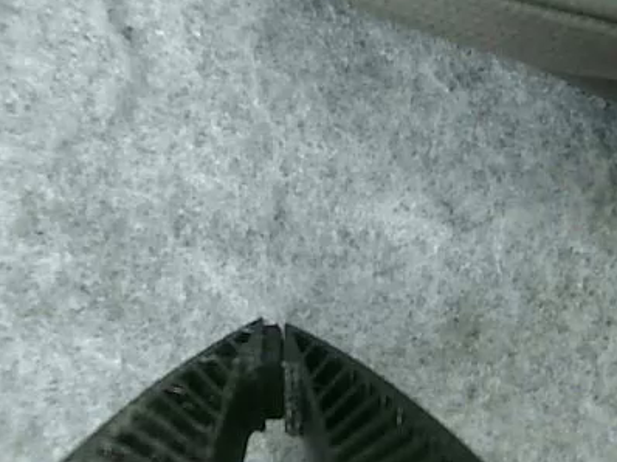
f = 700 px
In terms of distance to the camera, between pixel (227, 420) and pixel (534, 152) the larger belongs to pixel (534, 152).
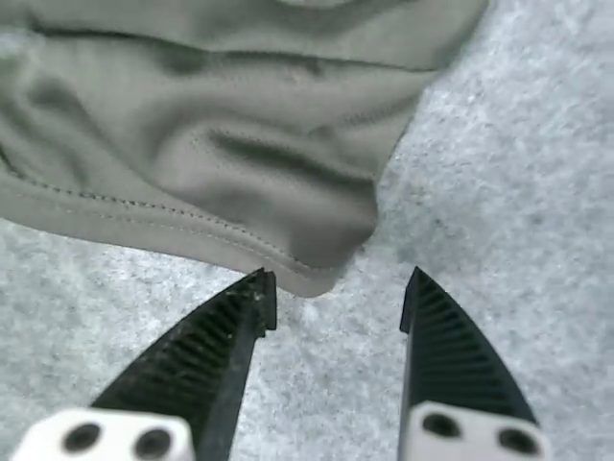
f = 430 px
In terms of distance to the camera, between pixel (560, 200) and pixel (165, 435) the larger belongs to pixel (560, 200).
